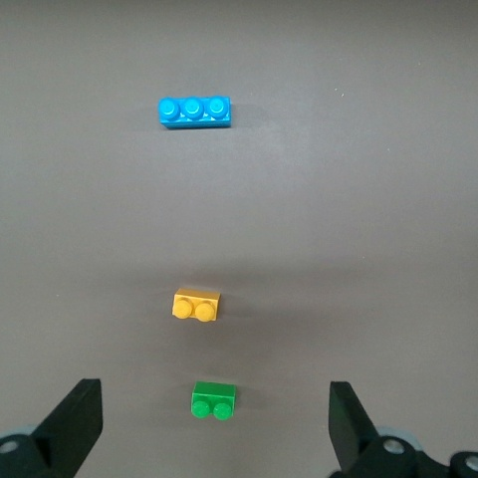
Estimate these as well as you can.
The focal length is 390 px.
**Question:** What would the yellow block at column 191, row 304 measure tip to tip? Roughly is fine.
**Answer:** Around 0.06 m

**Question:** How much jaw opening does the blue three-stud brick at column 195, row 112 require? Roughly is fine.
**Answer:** Around 0.04 m

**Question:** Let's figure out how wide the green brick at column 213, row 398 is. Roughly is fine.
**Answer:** Around 0.06 m

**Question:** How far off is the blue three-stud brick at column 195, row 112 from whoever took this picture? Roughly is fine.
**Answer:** Around 0.51 m

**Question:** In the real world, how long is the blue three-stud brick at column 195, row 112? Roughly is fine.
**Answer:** Around 0.09 m

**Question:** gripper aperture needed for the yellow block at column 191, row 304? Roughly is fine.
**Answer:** Around 0.04 m

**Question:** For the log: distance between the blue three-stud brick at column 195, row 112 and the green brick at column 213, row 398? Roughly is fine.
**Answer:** Around 0.41 m

